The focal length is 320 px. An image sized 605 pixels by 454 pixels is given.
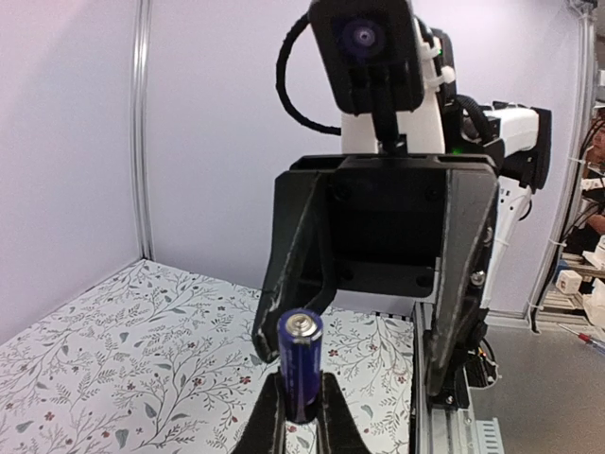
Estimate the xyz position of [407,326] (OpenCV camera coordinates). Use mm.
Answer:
(221, 212, 611)

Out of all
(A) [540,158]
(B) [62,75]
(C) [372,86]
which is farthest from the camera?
(B) [62,75]

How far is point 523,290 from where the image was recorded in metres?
0.610

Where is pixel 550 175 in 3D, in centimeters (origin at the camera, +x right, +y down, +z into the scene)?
(52.2, -9.8, 52.7)

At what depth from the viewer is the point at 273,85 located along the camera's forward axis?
641mm

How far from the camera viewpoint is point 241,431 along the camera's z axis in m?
0.363

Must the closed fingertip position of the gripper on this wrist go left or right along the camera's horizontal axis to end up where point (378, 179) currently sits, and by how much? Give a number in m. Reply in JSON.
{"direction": "right", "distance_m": 0.032}

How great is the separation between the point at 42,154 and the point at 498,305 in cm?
104.1

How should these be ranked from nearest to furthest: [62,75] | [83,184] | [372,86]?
[372,86] → [62,75] → [83,184]

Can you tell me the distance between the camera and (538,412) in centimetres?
36.0

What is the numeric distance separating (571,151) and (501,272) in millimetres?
308

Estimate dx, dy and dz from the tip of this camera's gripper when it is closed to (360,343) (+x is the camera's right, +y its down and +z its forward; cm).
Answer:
(11.2, 17.1, 46.6)

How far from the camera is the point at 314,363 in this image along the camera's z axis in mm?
72

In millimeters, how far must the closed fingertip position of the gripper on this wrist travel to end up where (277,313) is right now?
25

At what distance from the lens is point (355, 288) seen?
160 millimetres

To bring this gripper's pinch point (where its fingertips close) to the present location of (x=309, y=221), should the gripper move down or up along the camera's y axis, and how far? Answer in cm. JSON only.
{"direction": "up", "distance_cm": 5.2}

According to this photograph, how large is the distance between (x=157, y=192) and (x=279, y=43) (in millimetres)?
493

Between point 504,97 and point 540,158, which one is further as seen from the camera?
point 504,97

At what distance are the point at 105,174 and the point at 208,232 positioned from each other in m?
0.301

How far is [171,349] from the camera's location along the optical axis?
0.501 m

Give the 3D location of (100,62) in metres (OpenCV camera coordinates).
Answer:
(-0.461, -0.369, 0.587)

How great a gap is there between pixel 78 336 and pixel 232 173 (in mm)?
483

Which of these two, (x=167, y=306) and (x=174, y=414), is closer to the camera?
(x=174, y=414)

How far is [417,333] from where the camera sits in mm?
591

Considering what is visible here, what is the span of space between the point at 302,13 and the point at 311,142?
28.0 centimetres

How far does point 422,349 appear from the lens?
1.777 ft
